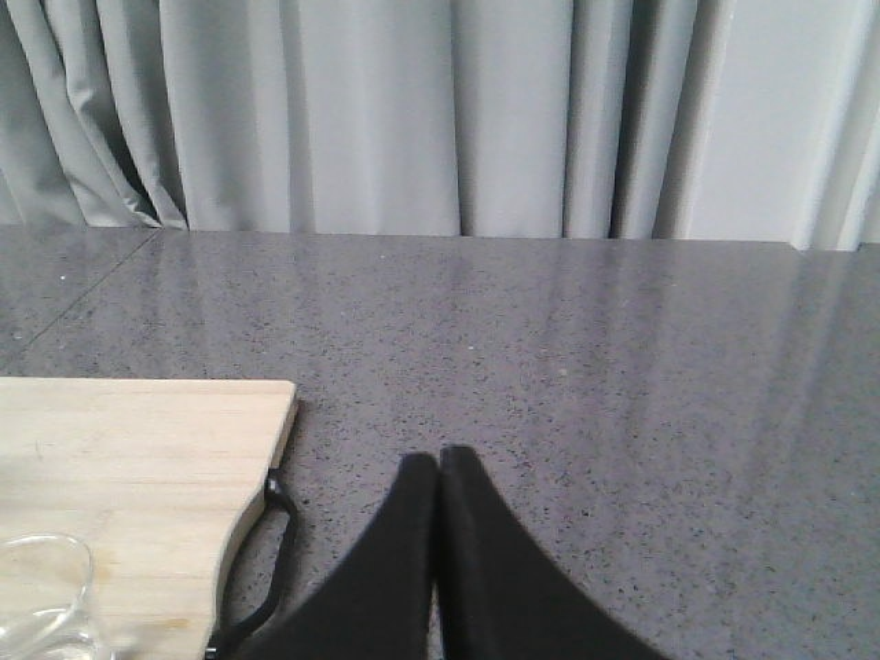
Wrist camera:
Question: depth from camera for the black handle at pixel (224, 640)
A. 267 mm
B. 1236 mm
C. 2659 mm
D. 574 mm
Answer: A. 267 mm

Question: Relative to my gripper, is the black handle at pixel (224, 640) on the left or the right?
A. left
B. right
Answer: A. left

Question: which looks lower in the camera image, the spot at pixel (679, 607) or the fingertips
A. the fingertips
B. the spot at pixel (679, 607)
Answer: B. the spot at pixel (679, 607)

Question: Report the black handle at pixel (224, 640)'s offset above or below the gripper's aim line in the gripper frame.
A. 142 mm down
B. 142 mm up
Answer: A. 142 mm down

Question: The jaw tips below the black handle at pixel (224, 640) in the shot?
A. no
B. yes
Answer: A. no

